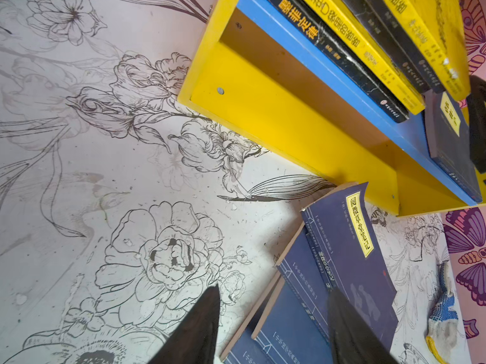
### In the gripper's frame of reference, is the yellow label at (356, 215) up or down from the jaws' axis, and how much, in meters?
Shift 0.110 meters down.

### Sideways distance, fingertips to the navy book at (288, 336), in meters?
It's 0.018 meters to the right.

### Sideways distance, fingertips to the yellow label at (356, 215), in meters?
It's 0.132 meters to the right.

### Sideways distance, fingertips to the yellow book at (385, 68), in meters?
It's 0.108 meters to the right.

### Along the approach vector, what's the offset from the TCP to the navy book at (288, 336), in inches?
2.8 inches.

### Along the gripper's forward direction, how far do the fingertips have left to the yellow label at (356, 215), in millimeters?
208 millimeters or so.

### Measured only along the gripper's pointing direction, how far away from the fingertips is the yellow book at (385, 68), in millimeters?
About 158 millimeters along the axis.

